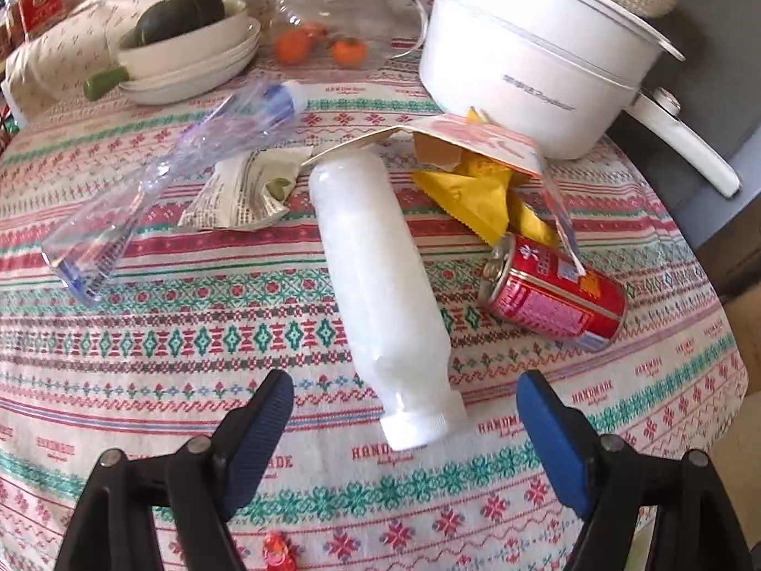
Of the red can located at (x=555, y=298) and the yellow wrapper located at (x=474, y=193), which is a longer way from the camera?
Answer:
The yellow wrapper
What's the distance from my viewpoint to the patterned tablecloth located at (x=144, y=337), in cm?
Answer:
15.2 cm
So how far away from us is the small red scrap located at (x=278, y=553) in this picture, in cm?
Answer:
11.8 cm
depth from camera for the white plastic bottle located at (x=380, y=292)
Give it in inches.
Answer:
6.1 in
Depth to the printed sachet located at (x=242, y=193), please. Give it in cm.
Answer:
18.2 cm
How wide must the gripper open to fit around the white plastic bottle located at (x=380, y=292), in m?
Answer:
0.047 m
